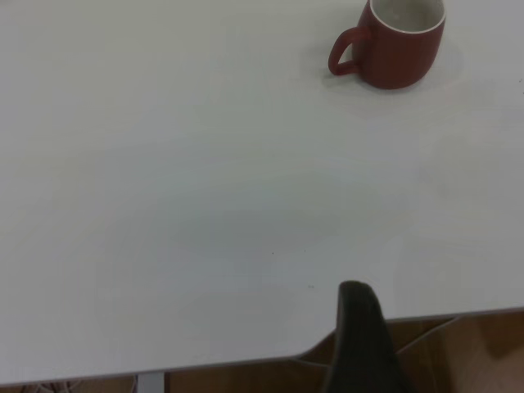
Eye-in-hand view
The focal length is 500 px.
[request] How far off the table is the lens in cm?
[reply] 47.3 centimetres.
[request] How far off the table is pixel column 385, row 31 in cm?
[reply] 9.7 centimetres.
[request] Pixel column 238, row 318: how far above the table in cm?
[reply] 0.0 centimetres.
